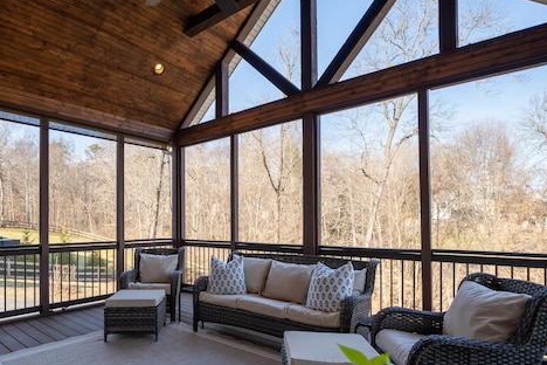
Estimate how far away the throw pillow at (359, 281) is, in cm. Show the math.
Opposite edges: (360, 269), (359, 294)
Real size ~ 26.1 cm
Apparent size = sqrt((360 - 359)**2 + (294 - 269)**2) = 25 px
Focal length ~ 340 px
Depth = focal length * real size / apparent size = 340 * 26.1 / 25 = 355.0 cm
